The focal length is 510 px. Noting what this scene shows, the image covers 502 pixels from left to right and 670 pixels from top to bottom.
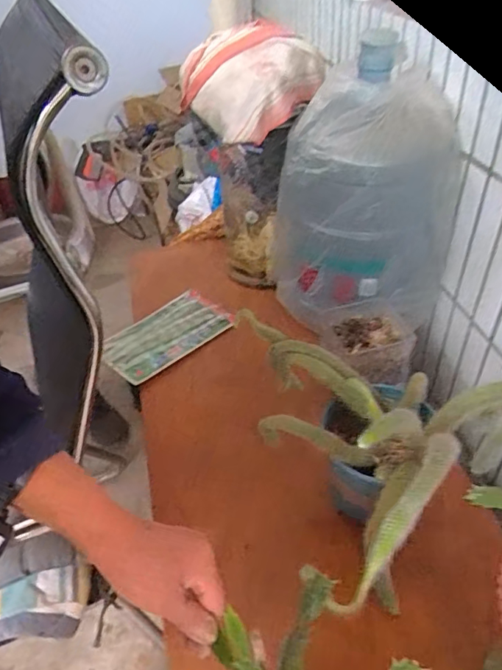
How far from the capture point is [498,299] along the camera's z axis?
818 mm

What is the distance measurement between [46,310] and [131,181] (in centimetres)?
128.5

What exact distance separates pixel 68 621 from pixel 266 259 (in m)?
0.735

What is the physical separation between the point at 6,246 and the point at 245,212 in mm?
1358

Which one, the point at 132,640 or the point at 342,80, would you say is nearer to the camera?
the point at 342,80

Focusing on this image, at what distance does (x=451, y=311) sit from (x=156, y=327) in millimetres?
576

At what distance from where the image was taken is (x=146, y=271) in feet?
5.172

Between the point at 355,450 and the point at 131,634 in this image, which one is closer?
the point at 355,450

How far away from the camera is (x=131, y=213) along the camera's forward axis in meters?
2.183

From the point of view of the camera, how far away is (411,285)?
3.149 ft

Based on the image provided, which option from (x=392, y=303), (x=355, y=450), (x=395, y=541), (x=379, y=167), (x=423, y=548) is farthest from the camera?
(x=392, y=303)

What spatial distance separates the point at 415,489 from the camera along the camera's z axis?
429 mm

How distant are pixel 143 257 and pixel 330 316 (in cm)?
82.5

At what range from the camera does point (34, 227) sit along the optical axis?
403 millimetres

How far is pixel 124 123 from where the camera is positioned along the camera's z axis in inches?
82.67

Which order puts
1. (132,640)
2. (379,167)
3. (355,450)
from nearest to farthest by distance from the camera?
(355,450) → (379,167) → (132,640)

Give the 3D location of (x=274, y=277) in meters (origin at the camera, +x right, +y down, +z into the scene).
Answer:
(0.049, -0.123, 1.077)

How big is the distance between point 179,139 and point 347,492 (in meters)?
1.620

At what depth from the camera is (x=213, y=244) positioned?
1.281 meters

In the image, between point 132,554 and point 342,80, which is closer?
point 132,554

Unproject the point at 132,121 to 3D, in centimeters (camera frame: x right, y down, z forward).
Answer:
(-48.1, -86.8, 206.4)

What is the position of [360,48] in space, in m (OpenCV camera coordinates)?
(0.167, -0.437, 0.774)

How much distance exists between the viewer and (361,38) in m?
0.728
